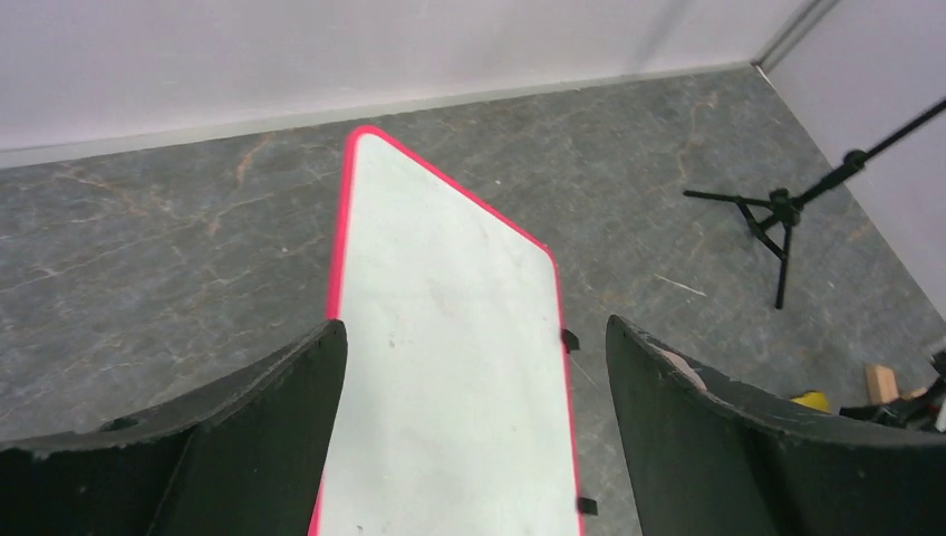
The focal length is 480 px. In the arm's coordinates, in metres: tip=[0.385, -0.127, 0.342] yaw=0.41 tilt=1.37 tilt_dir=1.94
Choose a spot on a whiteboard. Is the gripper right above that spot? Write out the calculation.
Whiteboard: at (451, 463)
Going straight down, the gripper lands at: (423, 426)
Offset right in the picture ~ 0.021 m
Offset up in the picture ~ -0.020 m
Picture right, in the arm's axes = (cos(yaw), sin(yaw)) = (cos(0.41), sin(0.41)) = (0.917, 0.399)
Picture up, in the arm's axes = (-sin(yaw), cos(yaw)) = (-0.399, 0.917)
Move = offset right * picture right + offset up * picture up = 0.021 * (0.917, 0.399) + (-0.020) * (-0.399, 0.917) = (0.027, -0.010) m
Goal = tip + move = (0.385, -0.127) + (0.027, -0.010) = (0.412, -0.137) m
Length of the move = sqrt(0.027**2 + (-0.010)**2) = 0.029 m
Lined up (within 0.02 m)? 0.029 >= 0.02, so no
